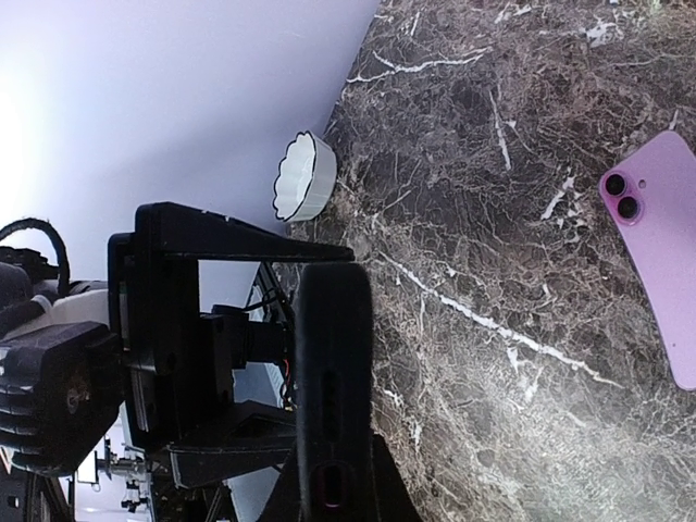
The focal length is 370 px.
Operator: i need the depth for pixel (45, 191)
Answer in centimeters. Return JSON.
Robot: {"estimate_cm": 49.3}
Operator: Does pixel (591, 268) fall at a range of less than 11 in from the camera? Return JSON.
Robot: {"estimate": true}
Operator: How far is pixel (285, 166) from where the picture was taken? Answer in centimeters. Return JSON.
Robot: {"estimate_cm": 58.6}
